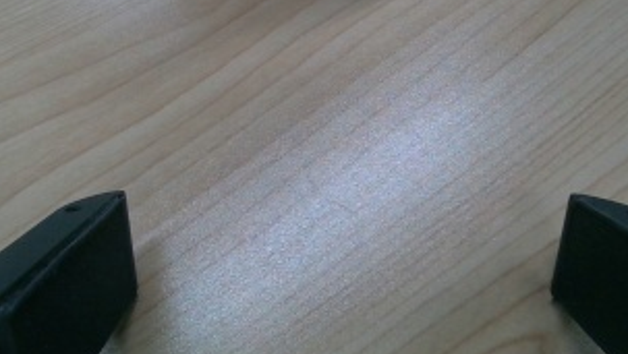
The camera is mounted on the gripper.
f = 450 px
[INFO] the surface at (x=34, y=98) observed depth: 121 mm
[INFO] farthest of the surface at (x=96, y=251) and the surface at (x=349, y=197): the surface at (x=349, y=197)
[INFO] sensor-to-surface at (x=575, y=71) distance: 128 mm
[INFO] the surface at (x=459, y=46) distance from viewpoint: 131 mm
[INFO] viewer distance to the surface at (x=407, y=158): 114 mm
[INFO] distance from camera to the surface at (x=305, y=181): 111 mm
[INFO] the surface at (x=34, y=98) to the surface at (x=305, y=181) straight line: 78 mm
